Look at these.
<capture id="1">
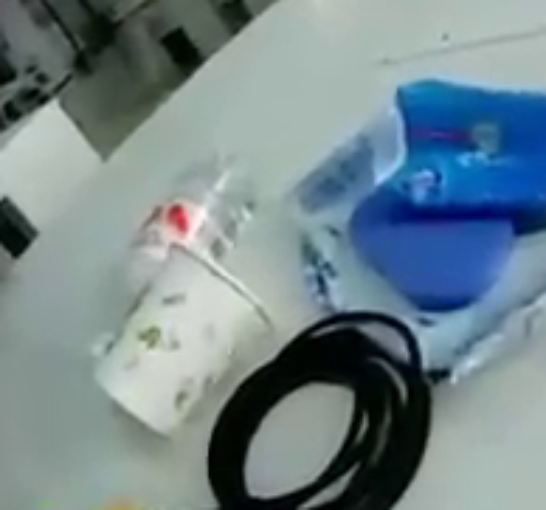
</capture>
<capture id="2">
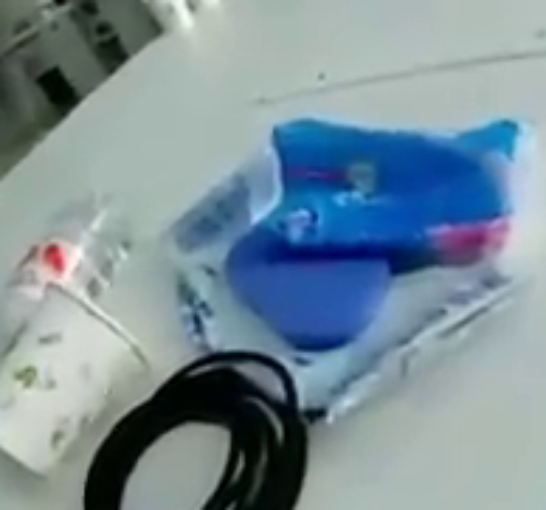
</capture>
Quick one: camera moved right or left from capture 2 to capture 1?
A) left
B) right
A) left

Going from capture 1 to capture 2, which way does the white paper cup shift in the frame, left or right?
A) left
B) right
A) left

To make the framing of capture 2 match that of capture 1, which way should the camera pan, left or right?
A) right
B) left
B) left

